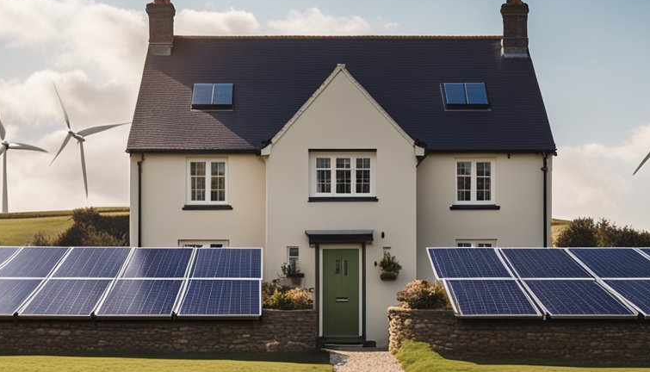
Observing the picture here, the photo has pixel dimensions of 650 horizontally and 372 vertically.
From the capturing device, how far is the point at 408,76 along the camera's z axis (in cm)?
3226

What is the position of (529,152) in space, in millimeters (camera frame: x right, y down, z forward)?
(7181, -1185, 29656)

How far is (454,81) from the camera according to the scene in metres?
32.1

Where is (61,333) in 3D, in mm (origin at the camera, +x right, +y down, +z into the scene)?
(-6822, 3814, 21594)

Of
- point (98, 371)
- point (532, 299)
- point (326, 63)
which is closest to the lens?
point (98, 371)

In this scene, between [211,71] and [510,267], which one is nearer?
[510,267]

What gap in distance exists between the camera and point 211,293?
2263 cm

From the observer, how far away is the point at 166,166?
2884 cm

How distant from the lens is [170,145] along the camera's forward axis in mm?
28758

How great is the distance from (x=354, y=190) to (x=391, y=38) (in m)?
8.40

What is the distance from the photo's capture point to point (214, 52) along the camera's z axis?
106 ft

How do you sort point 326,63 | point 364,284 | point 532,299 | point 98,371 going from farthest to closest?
point 326,63 → point 364,284 → point 532,299 → point 98,371

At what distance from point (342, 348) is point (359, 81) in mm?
10746

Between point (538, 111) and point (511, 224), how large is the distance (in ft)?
14.6

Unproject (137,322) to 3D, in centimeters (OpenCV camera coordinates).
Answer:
(-485, 351, 2160)

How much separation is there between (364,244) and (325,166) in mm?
2915

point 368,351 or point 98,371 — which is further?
point 368,351

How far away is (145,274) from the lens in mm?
23900

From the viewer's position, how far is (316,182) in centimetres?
2808

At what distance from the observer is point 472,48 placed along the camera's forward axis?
33.4 m

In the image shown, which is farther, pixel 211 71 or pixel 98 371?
pixel 211 71

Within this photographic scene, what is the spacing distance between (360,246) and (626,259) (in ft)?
26.9

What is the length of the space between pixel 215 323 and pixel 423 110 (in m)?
12.9
